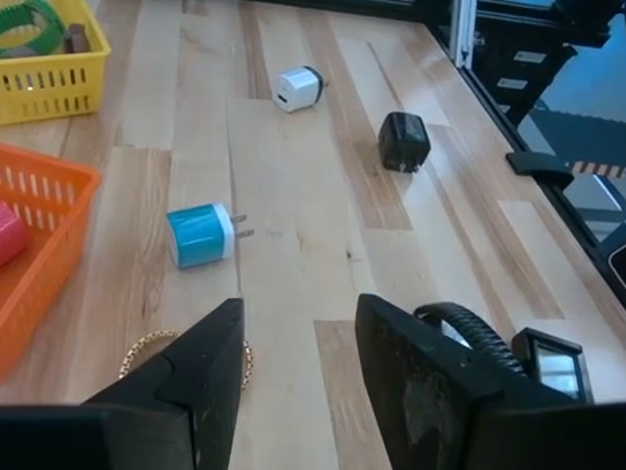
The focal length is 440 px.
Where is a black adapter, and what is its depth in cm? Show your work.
Pixel: (403, 138)
Endpoints: (405, 113), (405, 171)
Span in the image = 171 - 113 = 58 px
Actual span ≈ 4.8 cm
Depth = focal length × actual span / span in the image = 440 × 4.8 / 58 = 36.4 cm
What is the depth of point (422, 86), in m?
0.47
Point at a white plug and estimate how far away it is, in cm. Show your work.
Pixel: (298, 87)
Endpoints: (273, 97), (323, 80)
Span in the image = √((323 - 273)² + (97 - 80)²) = 53 px
Actual span ≈ 4.6 cm
Depth = focal length × actual span / span in the image = 440 × 4.6 / 53 = 38.2 cm
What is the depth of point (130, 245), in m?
0.27
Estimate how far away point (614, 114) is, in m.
2.29
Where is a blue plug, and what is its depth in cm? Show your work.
Pixel: (203, 234)
Endpoints: (204, 206), (216, 261)
Span in the image = √((216 - 204)² + (261 - 206)²) = 56 px
Actual span ≈ 3.4 cm
Depth = focal length × actual span / span in the image = 440 × 3.4 / 56 = 26.7 cm
